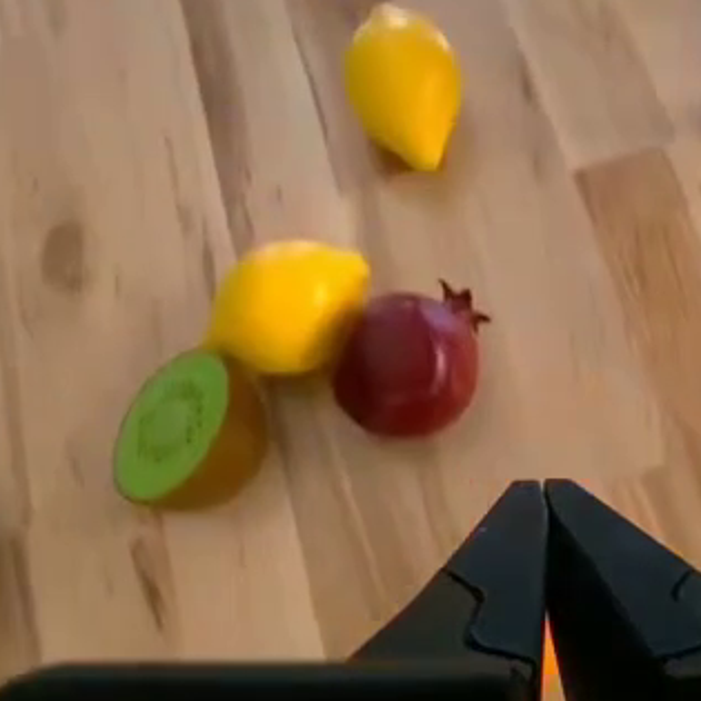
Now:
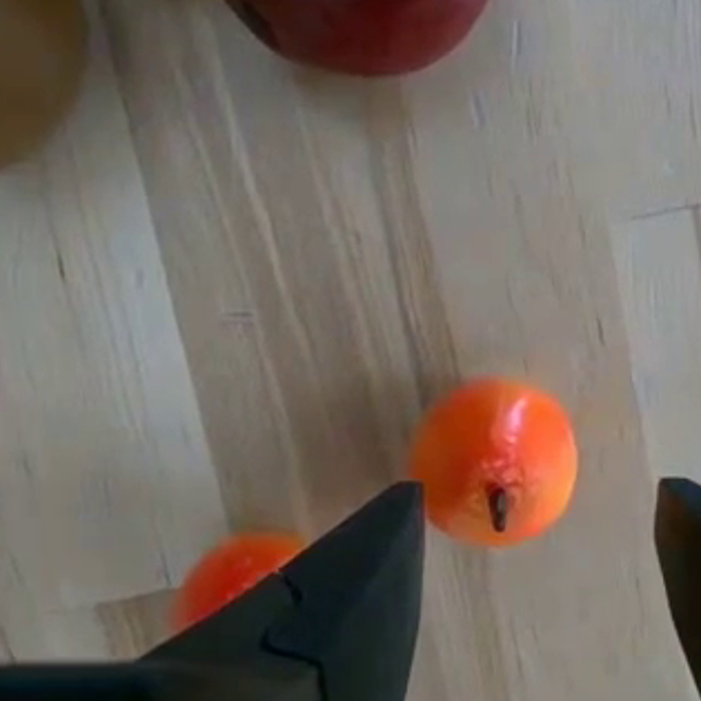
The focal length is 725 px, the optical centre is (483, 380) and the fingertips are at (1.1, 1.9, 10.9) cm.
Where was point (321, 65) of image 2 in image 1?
[388, 434]
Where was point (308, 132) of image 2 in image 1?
[384, 471]
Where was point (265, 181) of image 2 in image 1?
[361, 500]
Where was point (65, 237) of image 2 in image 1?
[246, 542]
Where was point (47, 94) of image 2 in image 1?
[250, 467]
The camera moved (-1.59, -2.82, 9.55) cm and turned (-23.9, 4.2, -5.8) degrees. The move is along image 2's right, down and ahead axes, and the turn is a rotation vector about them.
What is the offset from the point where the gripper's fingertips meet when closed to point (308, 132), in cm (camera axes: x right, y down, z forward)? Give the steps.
Match in image 1: (384, 471)
Lens distortion: small, but the point shifts too little to triangulate reliably
Depth by eye ~ 13.9 cm
Right of the camera = (x - centre x) * depth / focal length = (308 - 483) * 13.9 / 725 = -3.4 cm
Down from the camera = (y - centre y) * depth / focal length = (132 - 380) * 13.9 / 725 = -4.8 cm
Offset = (right, down, depth) - fingertips = (-3.4, -4.8, 13.9) - (1.1, 1.9, 10.9) = (-4.5, -6.7, 3.0) cm
Between the fingers? no
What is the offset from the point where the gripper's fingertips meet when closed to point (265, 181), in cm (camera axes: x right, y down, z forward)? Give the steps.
Match in image 1: (361, 500)
Lens distortion: small
Corrected for the turn = (361, 500) rotated by (23.9, -4.2, 5.8) degrees = (305, 176)
Parallax in x = 305 - 265 = 40 px
Pixels from centre = 305 - 483 = -178 px
Depth = (focal length * move right - pixels from centre * move ahead) / parallax = (725 * (-1.59) - (-178) * 9.55) / 40 = (-1152.75 - (-1699.9)) / 40 = 547.15 / 40 = 13.7 cm
Right of the camera = (x - centre x) * depth / focal length = (265 - 483) * 13.7 / 725 = -4.1 cm
Down from the camera = (y - centre y) * depth / focal length = (181 - 380) * 13.7 / 725 = -3.8 cm
Offset = (right, down, depth) - fingertips = (-4.1, -3.8, 13.7) - (1.1, 1.9, 10.9) = (-5.2, -5.7, 2.8) cm
Between the fingers? no
